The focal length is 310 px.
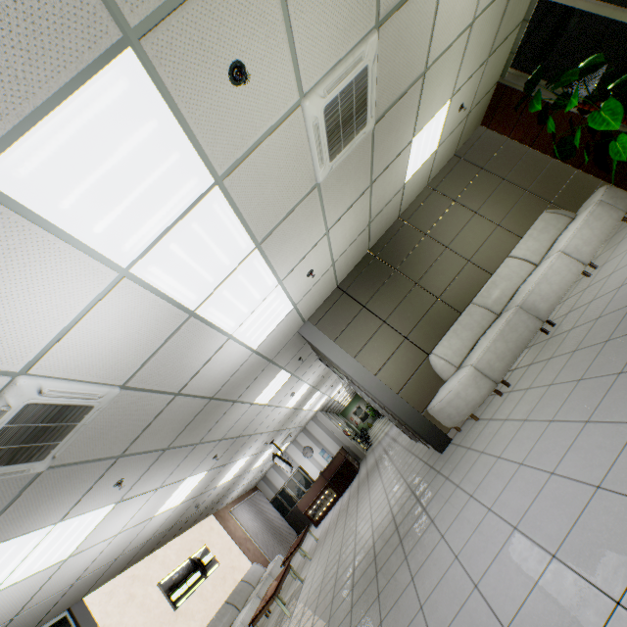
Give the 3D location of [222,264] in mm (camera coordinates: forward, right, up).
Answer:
(3156, -912, 498)

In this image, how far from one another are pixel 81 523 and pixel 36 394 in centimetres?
316

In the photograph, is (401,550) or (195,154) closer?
(195,154)

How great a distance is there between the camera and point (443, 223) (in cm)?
647

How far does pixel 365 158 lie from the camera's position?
4047 millimetres

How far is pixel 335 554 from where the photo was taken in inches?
265

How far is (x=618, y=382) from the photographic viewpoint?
2.47m

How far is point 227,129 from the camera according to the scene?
226 centimetres

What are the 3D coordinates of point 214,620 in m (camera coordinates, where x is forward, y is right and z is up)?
(7.80, -2.48, -7.65)

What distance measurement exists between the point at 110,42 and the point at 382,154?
3545 millimetres

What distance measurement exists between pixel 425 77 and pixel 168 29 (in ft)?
11.5

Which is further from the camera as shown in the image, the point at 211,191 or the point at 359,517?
the point at 359,517

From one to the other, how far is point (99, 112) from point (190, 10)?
72 cm

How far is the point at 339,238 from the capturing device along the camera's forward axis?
4980mm

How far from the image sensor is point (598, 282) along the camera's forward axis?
443 centimetres

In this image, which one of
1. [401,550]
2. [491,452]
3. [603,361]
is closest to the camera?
[603,361]

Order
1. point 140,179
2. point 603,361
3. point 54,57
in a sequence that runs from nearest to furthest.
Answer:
point 54,57, point 140,179, point 603,361

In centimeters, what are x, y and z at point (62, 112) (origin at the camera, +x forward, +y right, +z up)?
(152, -122, 98)

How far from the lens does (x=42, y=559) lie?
406cm

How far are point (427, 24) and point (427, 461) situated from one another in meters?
6.15

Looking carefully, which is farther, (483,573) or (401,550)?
(401,550)

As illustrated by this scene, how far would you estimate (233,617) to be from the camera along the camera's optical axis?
8148 millimetres

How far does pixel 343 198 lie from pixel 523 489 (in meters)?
3.68
